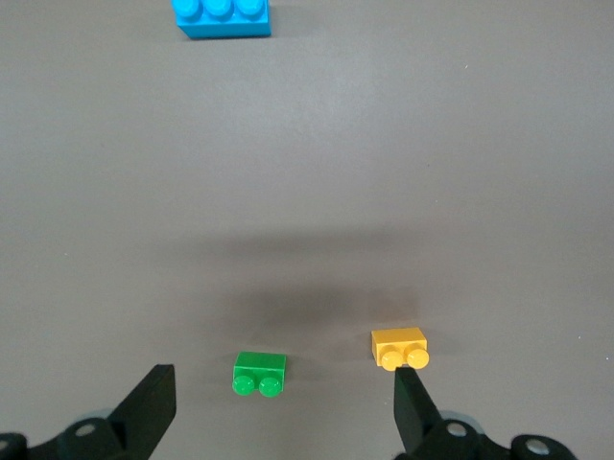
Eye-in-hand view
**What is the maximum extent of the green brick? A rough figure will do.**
The overall length of the green brick works out to 6 cm.

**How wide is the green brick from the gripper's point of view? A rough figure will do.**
The green brick is approximately 4 cm in width.

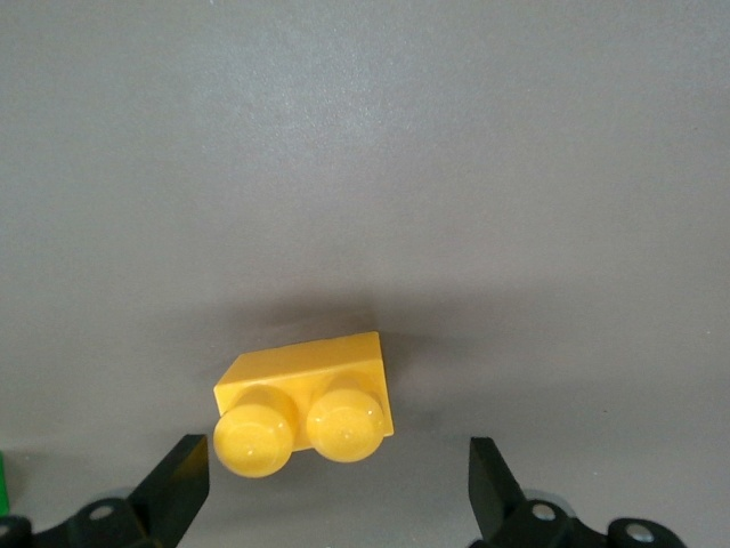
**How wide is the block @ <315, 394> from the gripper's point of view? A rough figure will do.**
The block @ <315, 394> is approximately 6 cm in width.

